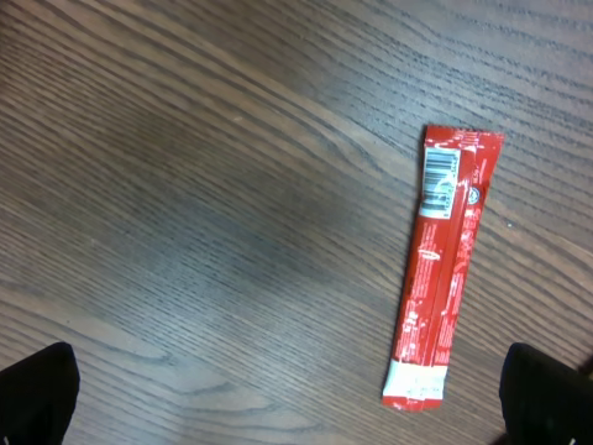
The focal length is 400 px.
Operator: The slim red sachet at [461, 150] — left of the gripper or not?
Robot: no
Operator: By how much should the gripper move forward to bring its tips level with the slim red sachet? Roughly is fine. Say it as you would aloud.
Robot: eleven centimetres
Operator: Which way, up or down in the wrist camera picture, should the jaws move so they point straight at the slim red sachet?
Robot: up
